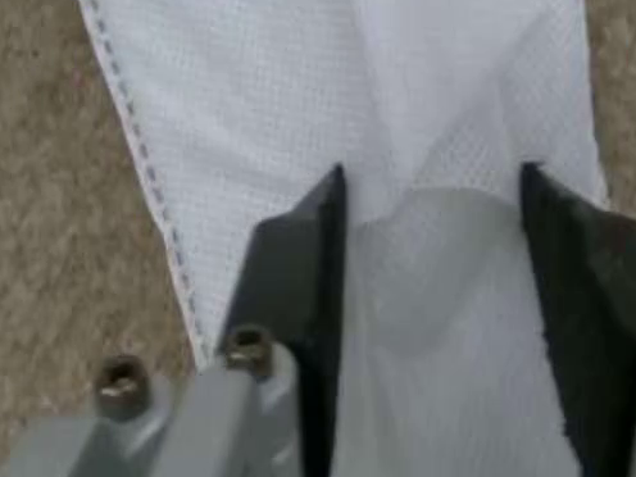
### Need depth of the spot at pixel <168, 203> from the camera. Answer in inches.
5.3

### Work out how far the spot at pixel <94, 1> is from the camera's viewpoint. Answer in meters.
0.145

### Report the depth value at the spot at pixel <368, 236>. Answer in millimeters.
127

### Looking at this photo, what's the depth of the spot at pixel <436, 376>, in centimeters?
12.2

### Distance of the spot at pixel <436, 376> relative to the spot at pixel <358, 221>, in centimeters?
2.8

